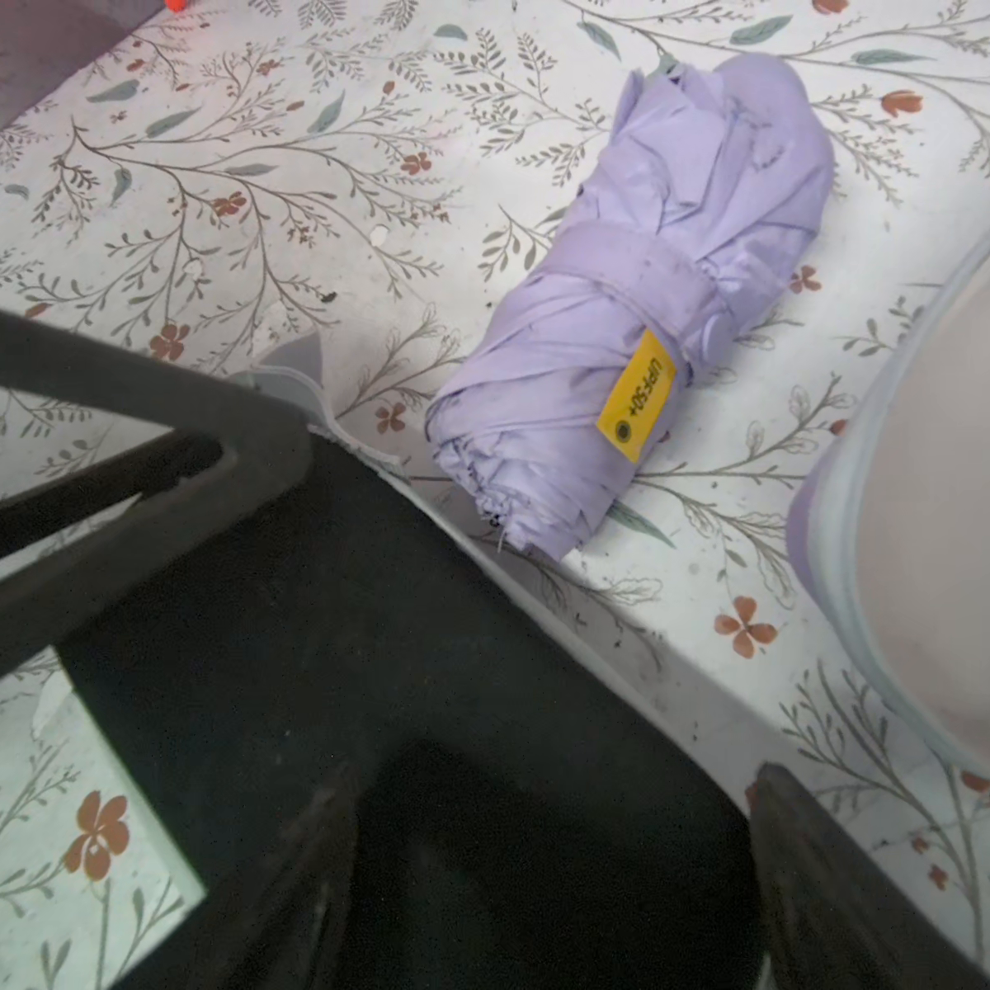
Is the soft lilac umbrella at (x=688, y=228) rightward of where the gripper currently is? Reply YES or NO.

YES

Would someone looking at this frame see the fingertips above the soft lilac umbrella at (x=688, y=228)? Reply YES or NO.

NO

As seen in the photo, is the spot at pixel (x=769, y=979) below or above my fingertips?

below

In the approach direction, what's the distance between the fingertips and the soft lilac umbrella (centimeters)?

10.0

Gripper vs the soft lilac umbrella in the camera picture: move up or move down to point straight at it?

up

